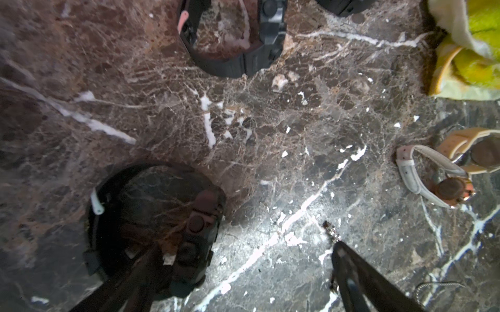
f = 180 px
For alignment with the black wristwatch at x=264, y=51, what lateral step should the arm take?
right 12mm
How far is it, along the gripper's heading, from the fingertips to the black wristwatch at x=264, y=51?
roughly 68mm
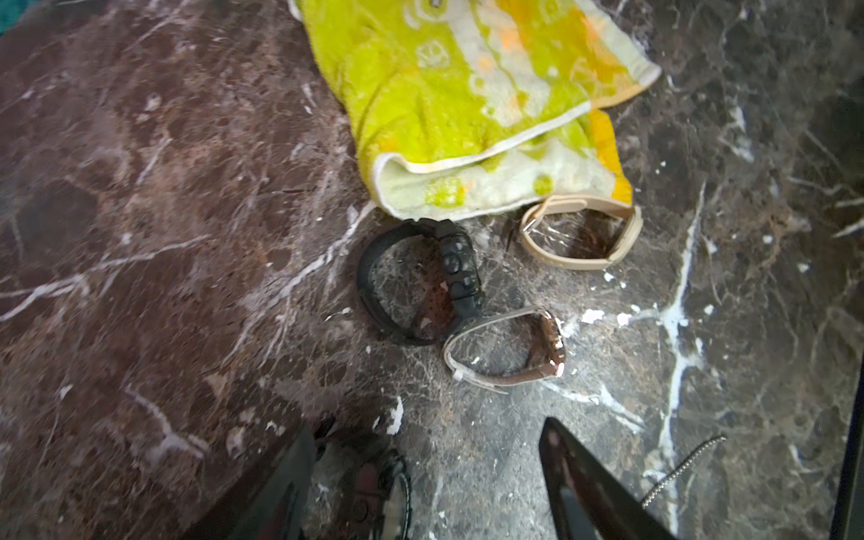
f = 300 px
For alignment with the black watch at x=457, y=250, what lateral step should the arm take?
right 18mm
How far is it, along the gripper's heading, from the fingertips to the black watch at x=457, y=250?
roughly 88mm
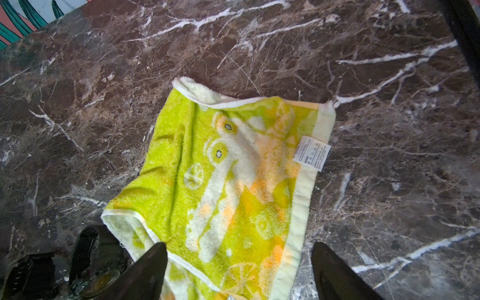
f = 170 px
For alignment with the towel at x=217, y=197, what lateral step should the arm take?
left 26mm
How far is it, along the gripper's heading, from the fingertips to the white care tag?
roughly 118mm
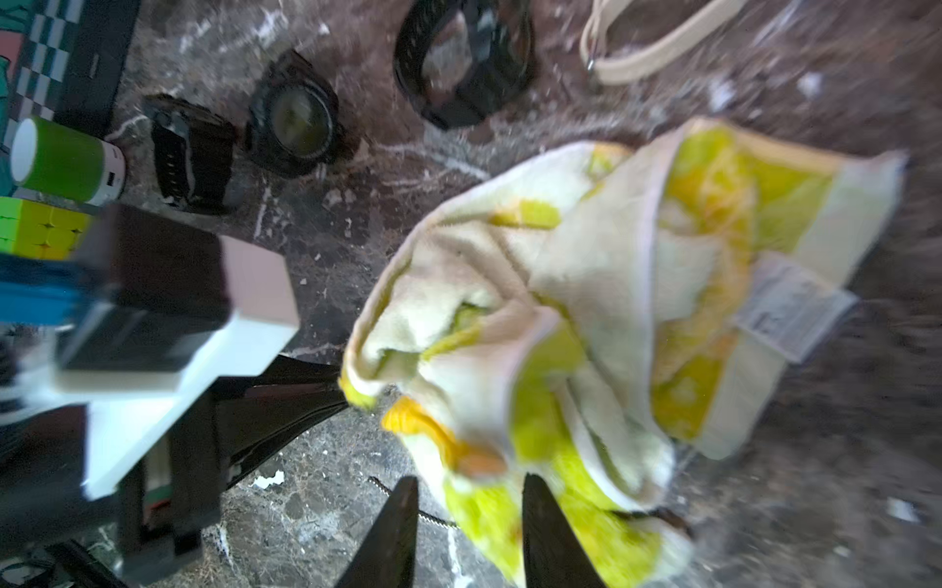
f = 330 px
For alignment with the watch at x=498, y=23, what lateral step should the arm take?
right 13mm
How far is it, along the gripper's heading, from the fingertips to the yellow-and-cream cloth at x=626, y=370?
roughly 38mm
